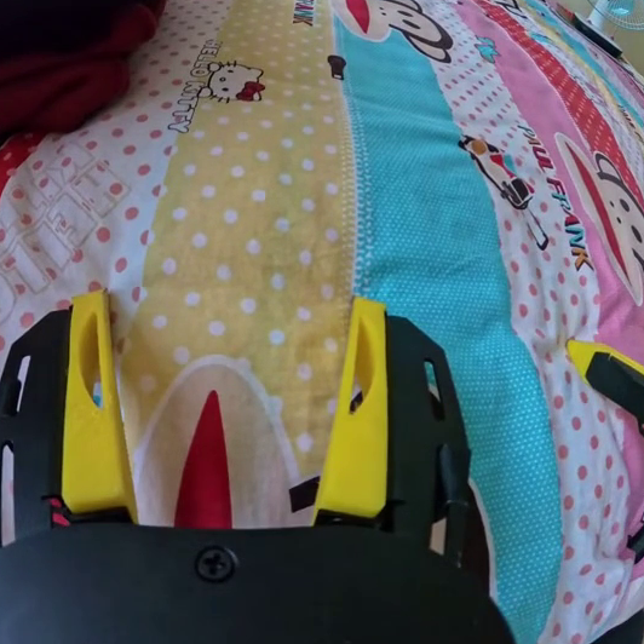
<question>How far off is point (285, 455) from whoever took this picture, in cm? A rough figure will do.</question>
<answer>14</answer>
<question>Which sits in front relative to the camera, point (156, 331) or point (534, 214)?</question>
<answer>point (156, 331)</answer>
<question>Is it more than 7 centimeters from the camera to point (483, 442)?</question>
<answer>Yes.</answer>
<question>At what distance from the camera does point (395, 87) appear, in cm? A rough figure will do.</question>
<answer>27</answer>
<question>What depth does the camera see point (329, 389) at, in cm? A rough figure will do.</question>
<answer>16</answer>
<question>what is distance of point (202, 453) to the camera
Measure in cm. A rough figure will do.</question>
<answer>13</answer>
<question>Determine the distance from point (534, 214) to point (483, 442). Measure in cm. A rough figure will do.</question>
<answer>19</answer>
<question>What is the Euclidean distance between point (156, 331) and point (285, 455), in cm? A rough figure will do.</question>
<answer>8</answer>
